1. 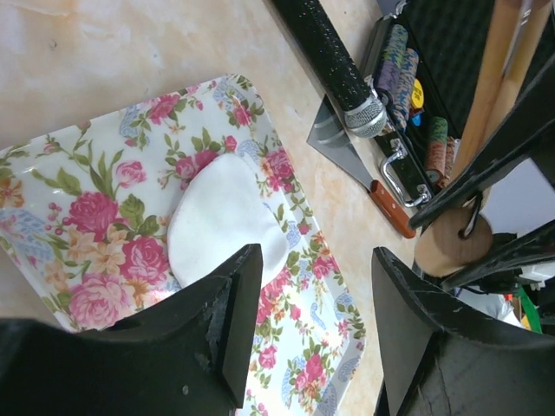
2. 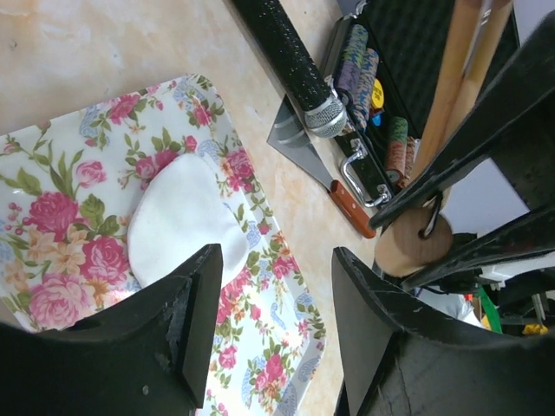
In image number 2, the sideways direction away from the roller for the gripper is left.
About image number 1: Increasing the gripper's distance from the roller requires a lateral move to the left.
